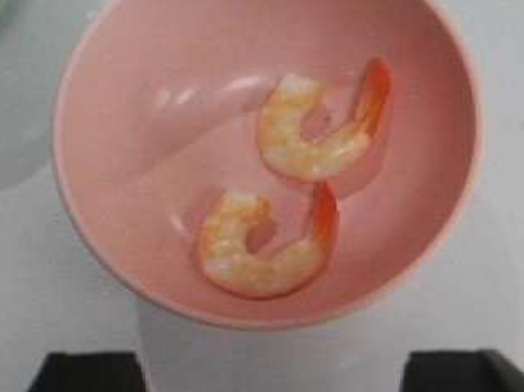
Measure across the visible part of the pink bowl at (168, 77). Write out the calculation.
Actual size ≈ 13.2 cm
Opposite edges: (52, 132), (479, 132)
Size in the image = 479 - 52 = 427 px
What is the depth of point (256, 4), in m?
0.30
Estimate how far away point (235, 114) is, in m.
0.31
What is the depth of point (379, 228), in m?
0.28
